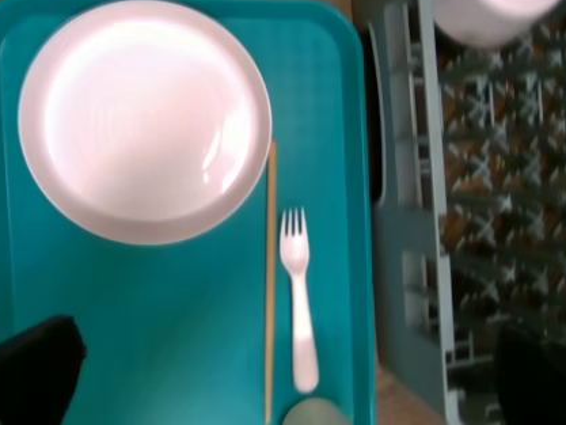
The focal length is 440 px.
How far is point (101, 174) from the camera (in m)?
0.345
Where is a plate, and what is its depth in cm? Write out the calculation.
Location: (147, 120)
Endpoints: (19, 122), (270, 122)
Size in the image = 270 - 19 = 251 px
Real size ≈ 18.6 cm
Distance from the camera = focal length · real size / size in the image = 440 · 18.6 / 251 = 32.6 cm
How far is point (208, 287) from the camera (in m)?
0.366
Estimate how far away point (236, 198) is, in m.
0.355
